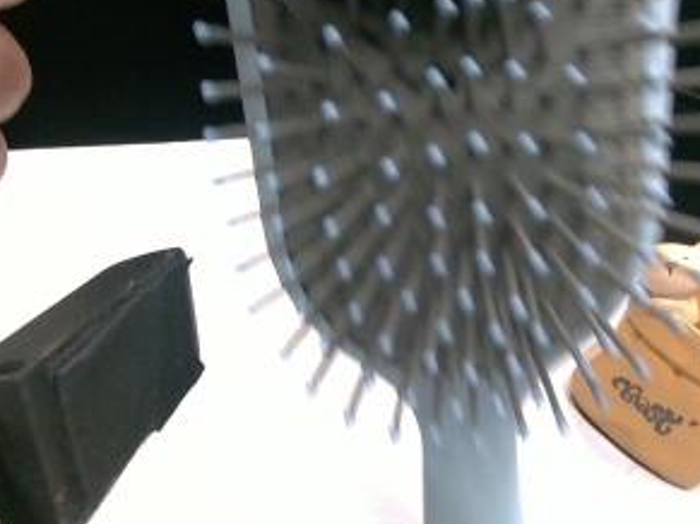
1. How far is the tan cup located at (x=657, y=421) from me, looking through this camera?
8.8 in.
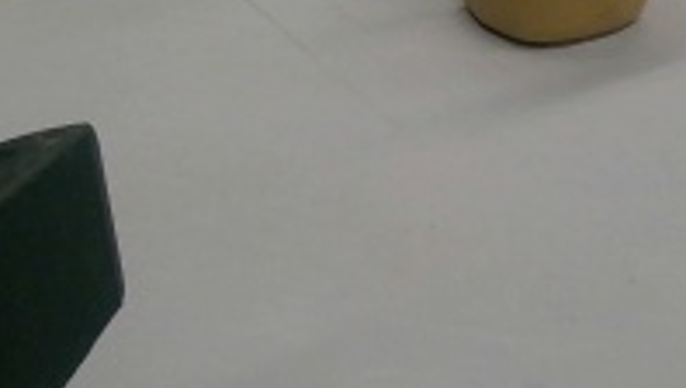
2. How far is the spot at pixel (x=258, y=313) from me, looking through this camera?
7.6 in.
